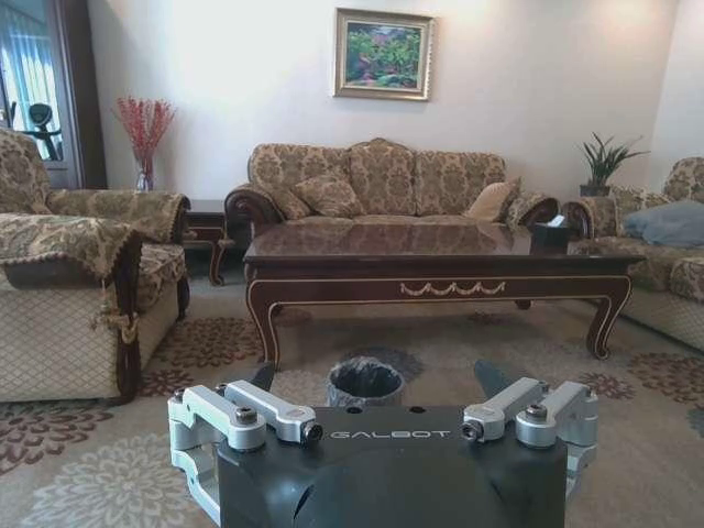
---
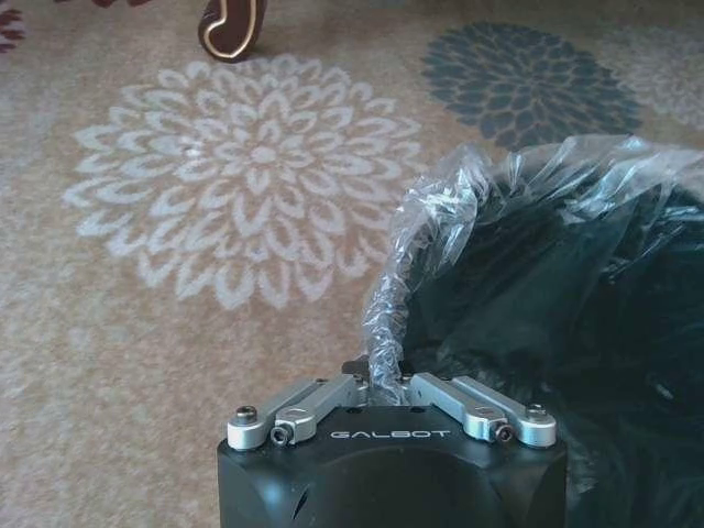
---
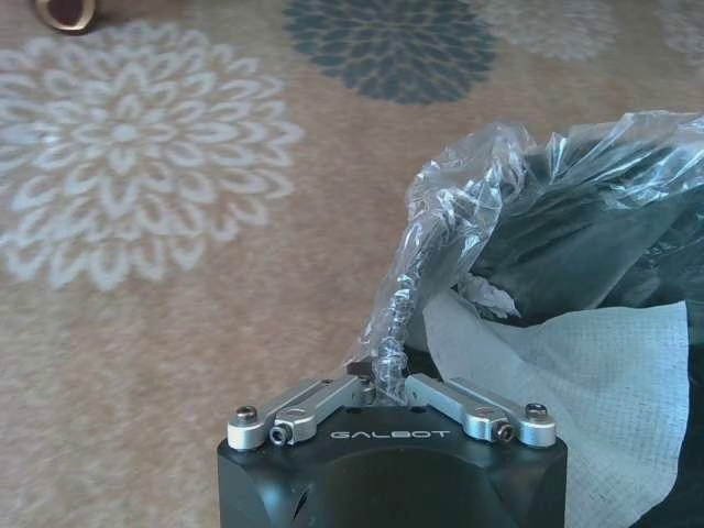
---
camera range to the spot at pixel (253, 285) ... 0.5 m.
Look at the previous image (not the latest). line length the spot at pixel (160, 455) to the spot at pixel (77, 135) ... 0.4 m.
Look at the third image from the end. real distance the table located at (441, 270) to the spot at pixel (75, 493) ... 1.4 m.
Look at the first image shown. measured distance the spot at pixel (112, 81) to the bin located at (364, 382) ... 3.2 m.
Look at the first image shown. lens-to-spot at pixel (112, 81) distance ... 3.2 m.
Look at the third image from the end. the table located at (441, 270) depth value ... 1.8 m.
